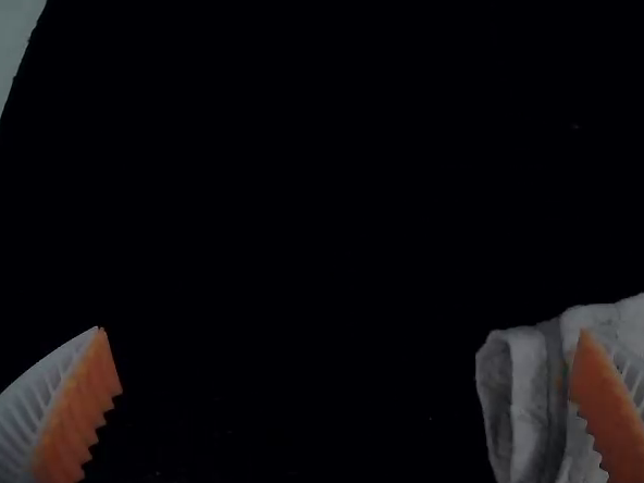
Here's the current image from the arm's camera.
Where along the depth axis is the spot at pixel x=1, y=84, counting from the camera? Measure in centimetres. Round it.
34 centimetres.
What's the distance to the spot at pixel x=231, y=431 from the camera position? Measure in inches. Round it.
9 inches.
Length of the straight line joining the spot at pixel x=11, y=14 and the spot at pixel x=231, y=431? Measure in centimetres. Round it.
37 centimetres.
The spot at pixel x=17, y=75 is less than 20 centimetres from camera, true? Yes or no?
No.
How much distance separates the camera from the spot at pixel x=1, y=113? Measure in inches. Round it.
13 inches.
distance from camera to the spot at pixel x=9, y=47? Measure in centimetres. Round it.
36 centimetres.
